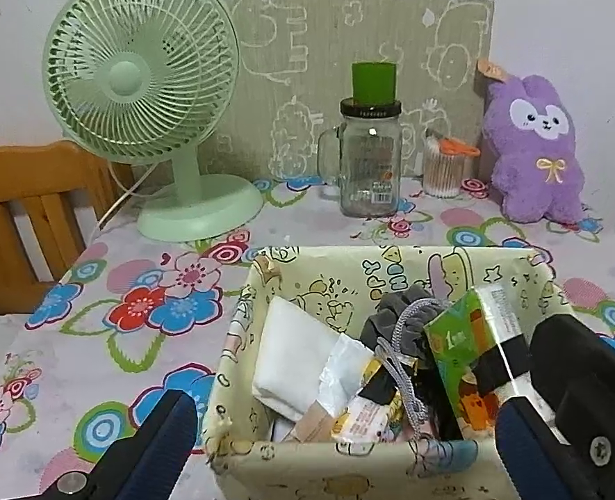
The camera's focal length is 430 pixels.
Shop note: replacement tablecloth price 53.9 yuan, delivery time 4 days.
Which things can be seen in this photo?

A fan, glass jar, cotton swabs, plush toy, chair, floral tablecloth, and a basket of small items

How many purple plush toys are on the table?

One

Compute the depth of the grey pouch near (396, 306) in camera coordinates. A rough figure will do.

26 centimeters

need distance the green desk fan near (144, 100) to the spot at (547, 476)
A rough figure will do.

42 centimeters

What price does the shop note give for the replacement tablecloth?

The note gives a price of 53.9 yuan.

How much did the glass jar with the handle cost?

Can't tell from the photo

